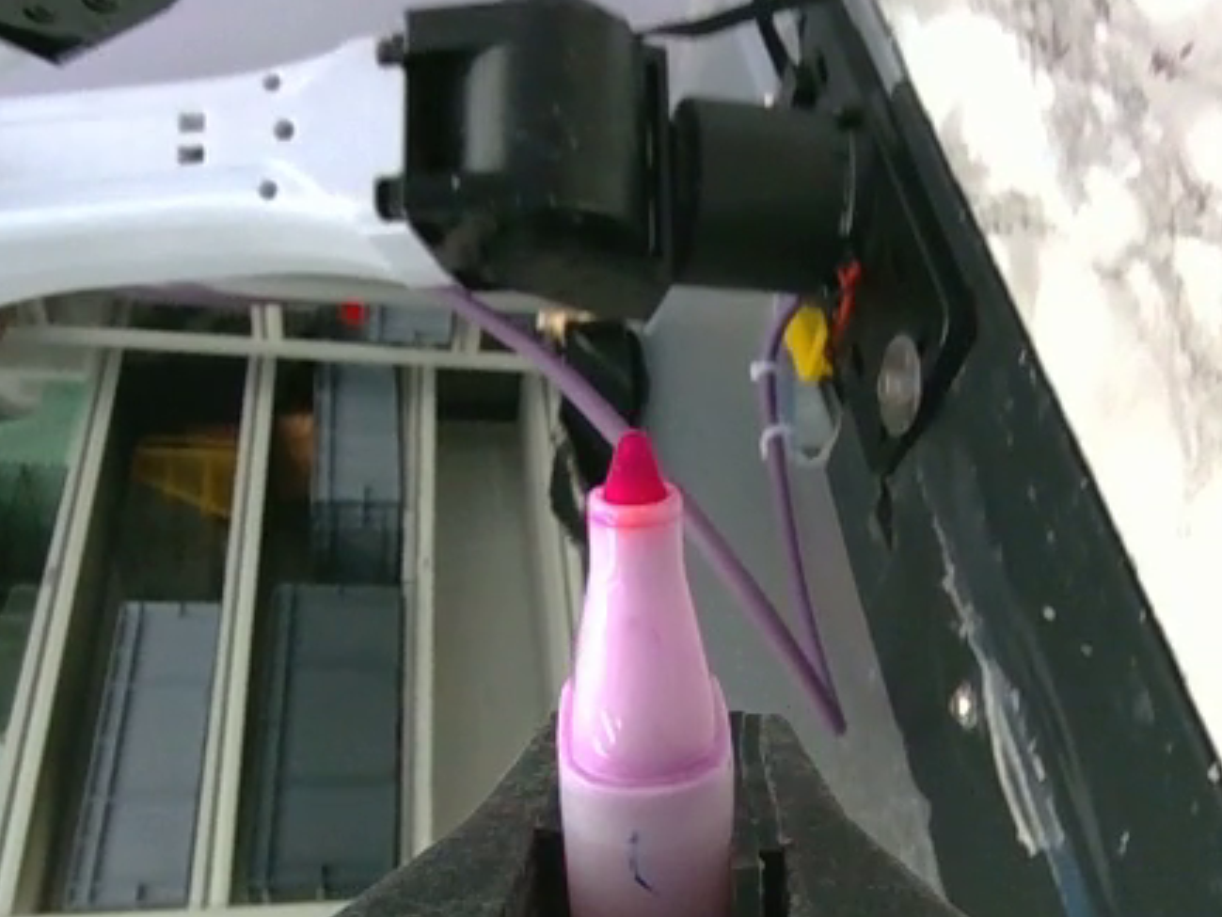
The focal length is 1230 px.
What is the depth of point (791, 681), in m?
0.486
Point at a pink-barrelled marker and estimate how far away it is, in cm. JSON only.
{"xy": [647, 757], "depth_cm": 9.8}
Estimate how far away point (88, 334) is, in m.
2.553
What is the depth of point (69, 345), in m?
2.557
